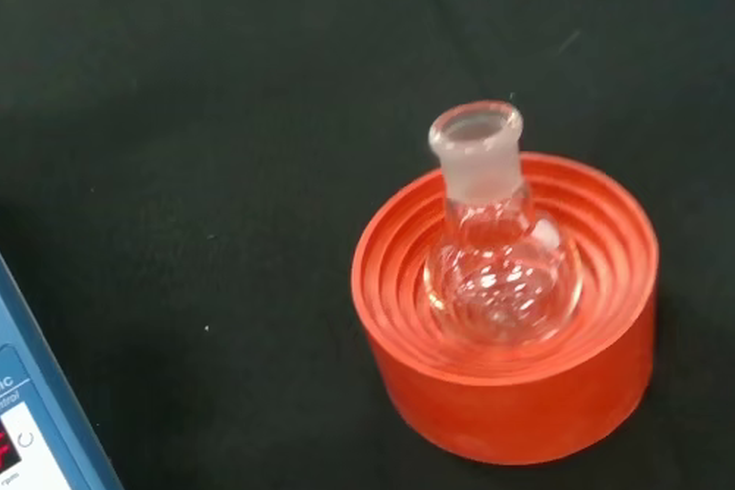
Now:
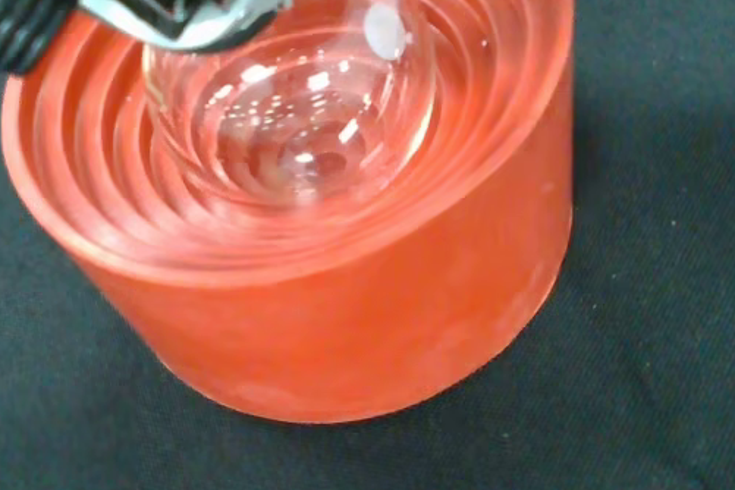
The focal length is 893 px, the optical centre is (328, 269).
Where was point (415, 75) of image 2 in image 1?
[572, 283]
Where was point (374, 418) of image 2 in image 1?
[530, 466]
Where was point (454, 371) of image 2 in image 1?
[579, 444]
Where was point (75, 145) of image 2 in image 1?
[386, 299]
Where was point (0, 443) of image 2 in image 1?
[313, 454]
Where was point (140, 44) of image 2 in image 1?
[419, 246]
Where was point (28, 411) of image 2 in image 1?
[328, 438]
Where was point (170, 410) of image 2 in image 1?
[411, 447]
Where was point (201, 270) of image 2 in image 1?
[462, 375]
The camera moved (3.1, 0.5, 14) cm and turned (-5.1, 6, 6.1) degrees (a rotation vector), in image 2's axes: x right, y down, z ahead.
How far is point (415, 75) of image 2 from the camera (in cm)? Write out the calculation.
In image 1: (572, 283)
Lens distortion: small
Without the rotation = (572, 283) rotated by (5.1, -6, -6.1) degrees = (471, 183)
Shift in y = 183 - 75 = 108 px
Pixels from centre = 183 - 269 = -86 px
Depth = (focal length × move down - pixels from centre × move ahead) / shift = (893 × 0.5 - (-86) × 14) / 108 = (446.5 - (-1204)) / 108 = 1650.5 / 108 = 15.3 cm
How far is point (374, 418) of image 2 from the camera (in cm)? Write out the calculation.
In image 1: (530, 466)
Lens distortion: small
Without the rotation = (530, 466) rotated by (5.1, -6, -6.1) degrees = (446, 364)
Shift in x = 446 - 374 = 72 px
Pixels from centre = 446 - 328 = 118 px
Depth = (focal length × move right - pixels from centre × move ahead) / shift = (893 × 3.1 - 118 × 14) / 72 = (2768.3 - 1652) / 72 = 1116.3 / 72 = 15.5 cm
